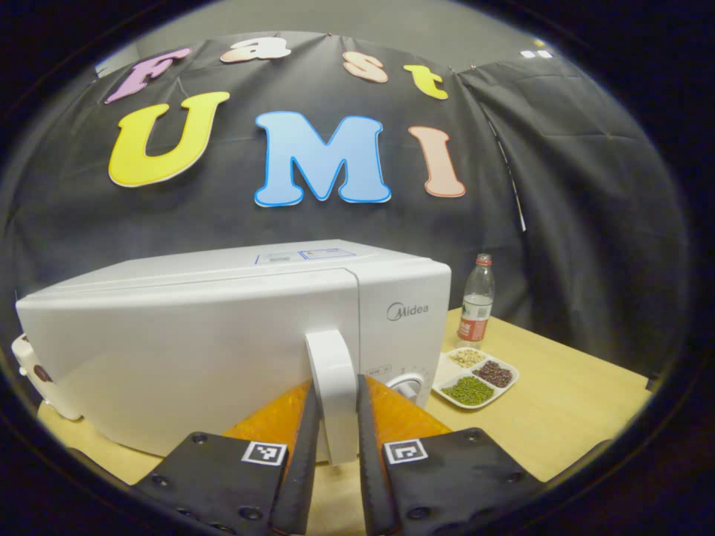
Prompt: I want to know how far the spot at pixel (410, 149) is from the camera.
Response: The z-distance from the camera to the spot at pixel (410, 149) is 700 millimetres.

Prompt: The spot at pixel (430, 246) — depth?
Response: From the lens, the spot at pixel (430, 246) is about 728 millimetres away.

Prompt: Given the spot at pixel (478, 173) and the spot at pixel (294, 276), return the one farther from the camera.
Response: In this photo, of the spot at pixel (478, 173) and the spot at pixel (294, 276), the more distant one is the spot at pixel (478, 173).

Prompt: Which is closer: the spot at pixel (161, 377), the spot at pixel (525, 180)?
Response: Checking the spot at pixel (161, 377) against the spot at pixel (525, 180), the one with less depth is the spot at pixel (161, 377).

